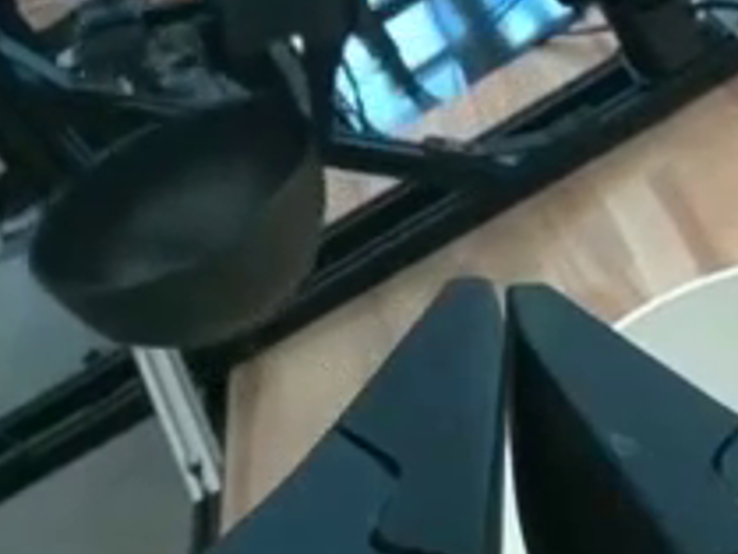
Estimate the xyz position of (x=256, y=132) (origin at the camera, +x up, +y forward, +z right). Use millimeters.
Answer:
(76, 596, -58)

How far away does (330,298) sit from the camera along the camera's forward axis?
77.2 centimetres

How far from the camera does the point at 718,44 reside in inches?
27.50

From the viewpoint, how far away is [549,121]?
77.3 cm

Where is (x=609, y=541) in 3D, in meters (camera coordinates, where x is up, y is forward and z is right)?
(-0.017, 0.077, 0.016)

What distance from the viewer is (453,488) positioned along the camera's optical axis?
6.8cm

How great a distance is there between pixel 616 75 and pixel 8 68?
1.269ft

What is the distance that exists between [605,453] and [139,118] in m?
0.66

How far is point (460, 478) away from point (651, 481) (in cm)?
1.2

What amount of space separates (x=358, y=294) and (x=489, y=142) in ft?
0.43

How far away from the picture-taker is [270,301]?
52.7 centimetres

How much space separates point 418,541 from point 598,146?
0.68 m

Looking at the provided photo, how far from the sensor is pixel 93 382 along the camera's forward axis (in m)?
0.85

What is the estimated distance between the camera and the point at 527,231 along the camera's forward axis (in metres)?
0.71

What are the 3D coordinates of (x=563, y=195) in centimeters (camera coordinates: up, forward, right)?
(5.2, 71.3, 12.2)

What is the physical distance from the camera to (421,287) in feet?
2.40

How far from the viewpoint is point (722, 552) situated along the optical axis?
0.204 ft
